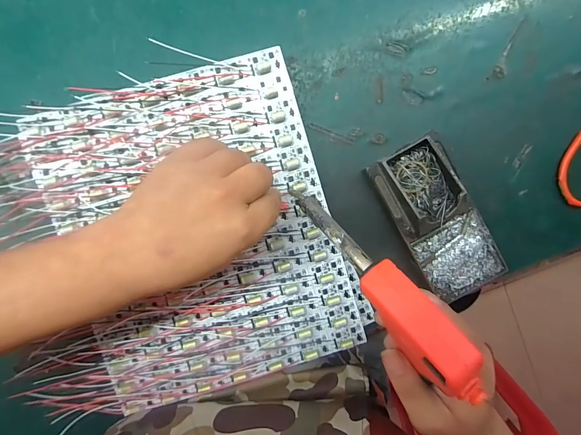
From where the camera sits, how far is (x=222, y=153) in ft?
0.768

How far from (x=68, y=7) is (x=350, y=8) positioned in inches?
10.49

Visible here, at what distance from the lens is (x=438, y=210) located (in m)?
0.302

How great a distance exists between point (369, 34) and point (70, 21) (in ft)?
0.931

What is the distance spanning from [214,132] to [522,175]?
0.308 metres

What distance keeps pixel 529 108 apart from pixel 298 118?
9.26 inches

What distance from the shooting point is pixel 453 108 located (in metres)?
0.304

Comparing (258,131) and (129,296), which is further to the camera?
(258,131)

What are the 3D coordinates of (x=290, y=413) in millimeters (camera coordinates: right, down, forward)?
(2, 166, 278)

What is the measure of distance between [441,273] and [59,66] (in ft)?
1.376

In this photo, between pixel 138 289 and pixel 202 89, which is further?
pixel 202 89

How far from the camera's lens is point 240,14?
307mm

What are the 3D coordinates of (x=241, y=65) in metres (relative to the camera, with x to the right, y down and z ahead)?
(-0.043, -0.139, 0.293)

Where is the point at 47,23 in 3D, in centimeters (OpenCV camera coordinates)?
(-22.8, -18.4, 31.9)

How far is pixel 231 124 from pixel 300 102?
72 millimetres

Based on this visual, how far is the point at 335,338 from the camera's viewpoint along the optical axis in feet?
1.027

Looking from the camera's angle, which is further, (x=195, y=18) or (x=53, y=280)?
(x=195, y=18)

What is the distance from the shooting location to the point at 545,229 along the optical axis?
31.2 centimetres

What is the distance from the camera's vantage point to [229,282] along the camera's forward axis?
31.0 cm

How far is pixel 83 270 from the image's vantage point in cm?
20.3

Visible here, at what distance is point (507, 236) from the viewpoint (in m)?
0.309
